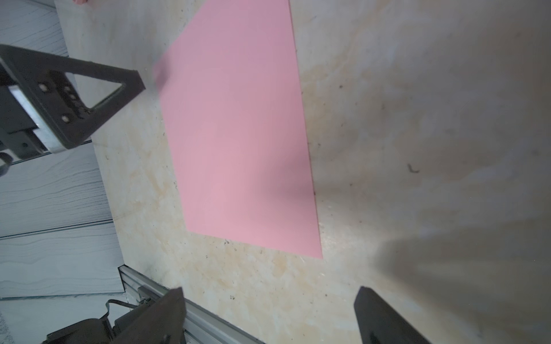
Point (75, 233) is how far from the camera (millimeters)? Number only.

515

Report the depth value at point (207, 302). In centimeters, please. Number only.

25.8

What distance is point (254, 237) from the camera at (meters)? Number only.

0.168

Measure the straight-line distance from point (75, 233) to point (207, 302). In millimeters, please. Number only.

509

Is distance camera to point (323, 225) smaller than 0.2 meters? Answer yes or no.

Yes.

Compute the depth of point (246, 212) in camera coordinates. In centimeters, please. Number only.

16.9

